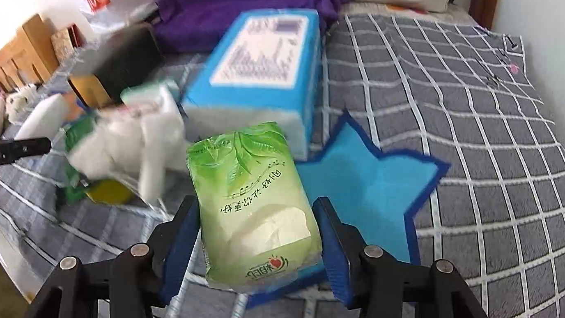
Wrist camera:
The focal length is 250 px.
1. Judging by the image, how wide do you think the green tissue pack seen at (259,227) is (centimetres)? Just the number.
4.8
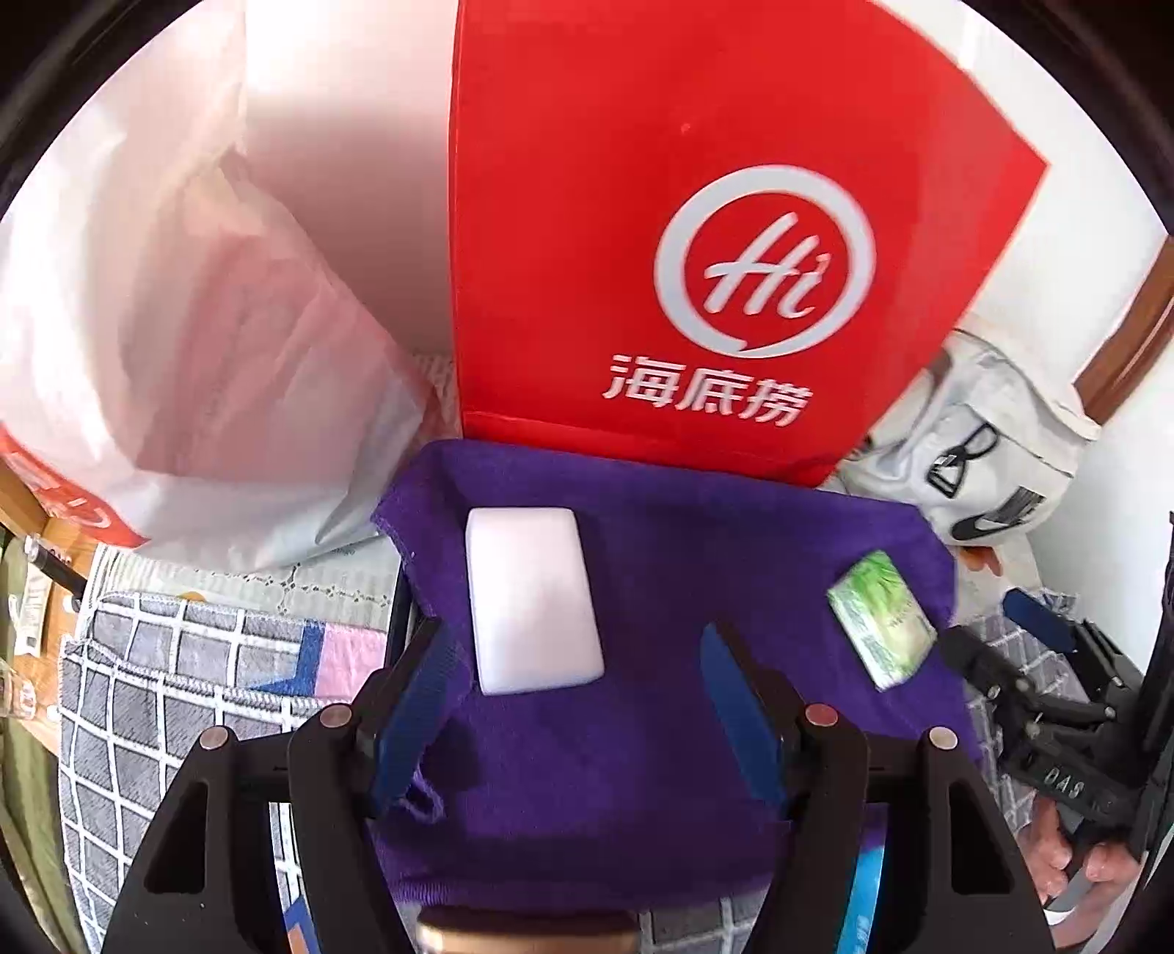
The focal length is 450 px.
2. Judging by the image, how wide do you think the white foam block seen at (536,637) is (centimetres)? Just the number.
5.1
